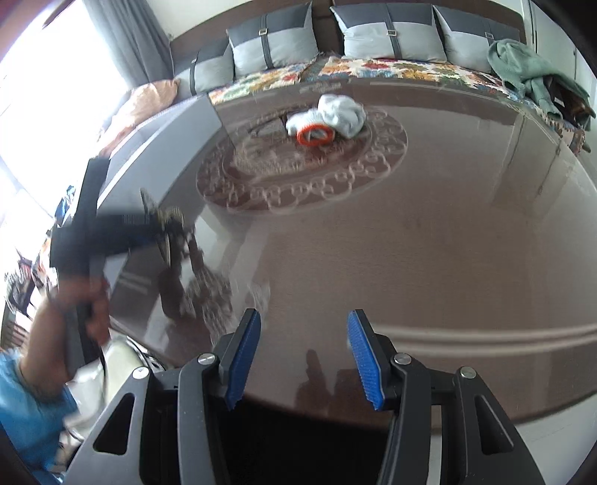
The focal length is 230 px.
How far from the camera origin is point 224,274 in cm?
23.9

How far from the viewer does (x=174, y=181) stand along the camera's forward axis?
0.386 metres

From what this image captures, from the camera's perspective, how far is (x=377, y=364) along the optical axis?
0.076m

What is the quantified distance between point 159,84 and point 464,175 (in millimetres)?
1901

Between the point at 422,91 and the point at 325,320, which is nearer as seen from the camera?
the point at 325,320

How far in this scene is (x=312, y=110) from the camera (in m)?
0.327

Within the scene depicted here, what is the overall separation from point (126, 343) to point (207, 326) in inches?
26.00

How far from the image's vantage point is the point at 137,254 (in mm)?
308

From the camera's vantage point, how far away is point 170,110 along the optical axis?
43.3 centimetres

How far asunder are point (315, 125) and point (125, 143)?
59.6 centimetres

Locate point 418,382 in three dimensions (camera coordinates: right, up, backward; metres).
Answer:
(0.040, -0.043, -0.062)

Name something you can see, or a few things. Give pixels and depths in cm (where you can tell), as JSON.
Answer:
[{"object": "glove", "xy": [328, 119], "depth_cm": 29.3}, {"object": "green cloth", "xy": [522, 67]}]

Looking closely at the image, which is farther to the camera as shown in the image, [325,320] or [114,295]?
[114,295]

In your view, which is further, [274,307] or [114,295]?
[114,295]

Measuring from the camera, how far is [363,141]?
30.4 cm

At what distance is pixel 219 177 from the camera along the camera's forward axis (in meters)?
0.345

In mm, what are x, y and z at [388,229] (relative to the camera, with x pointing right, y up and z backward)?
(87, 27, -217)

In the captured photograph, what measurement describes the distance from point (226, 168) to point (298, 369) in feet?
1.075
